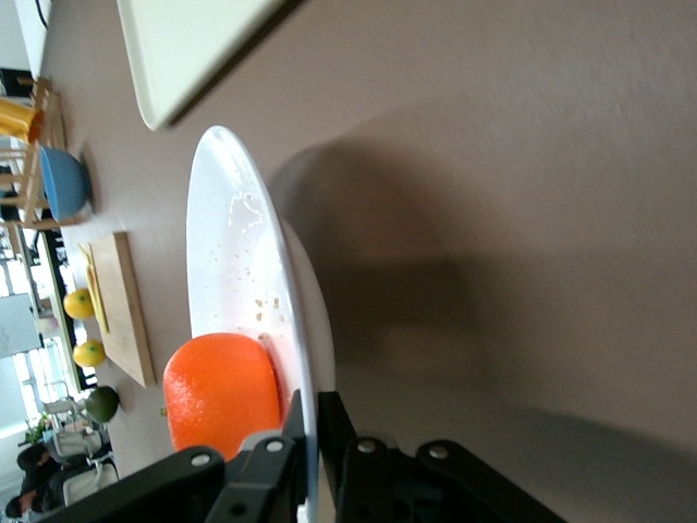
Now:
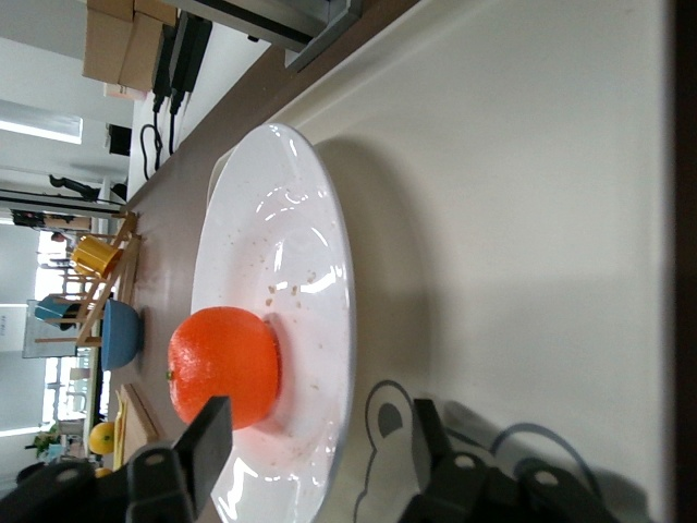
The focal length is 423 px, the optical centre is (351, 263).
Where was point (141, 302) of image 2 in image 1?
[78, 150]
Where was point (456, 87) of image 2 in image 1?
out of view
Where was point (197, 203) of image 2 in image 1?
out of view
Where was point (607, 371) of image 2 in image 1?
out of view
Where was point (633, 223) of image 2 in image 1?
out of view
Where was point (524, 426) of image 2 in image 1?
out of view
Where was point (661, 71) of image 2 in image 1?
out of view
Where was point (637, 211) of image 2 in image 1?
out of view
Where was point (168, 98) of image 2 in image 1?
out of view
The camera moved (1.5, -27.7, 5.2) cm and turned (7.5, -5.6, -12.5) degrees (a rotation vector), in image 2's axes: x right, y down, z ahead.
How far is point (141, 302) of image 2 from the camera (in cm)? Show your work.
In image 1: (78, 150)
Lens distortion: small
With the camera's turn undone = (78, 150) rotated by (-7.5, 5.6, 12.5) degrees = (163, 165)
Parallax in y = 165 - 302 = -137 px
Pixels from centre = 165 - 263 = -98 px
Depth = (focal length * move down - pixels from centre * move ahead) / parallax = (423 * (-27.7) - (-98) * 5.2) / (-137) = (-11717.1 - (-509.6)) / (-137) = -11207.5 / (-137) = 81.8 cm
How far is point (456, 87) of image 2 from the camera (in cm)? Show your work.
In image 1: out of view, so can't triangulate
Depth ~ 16.2 cm
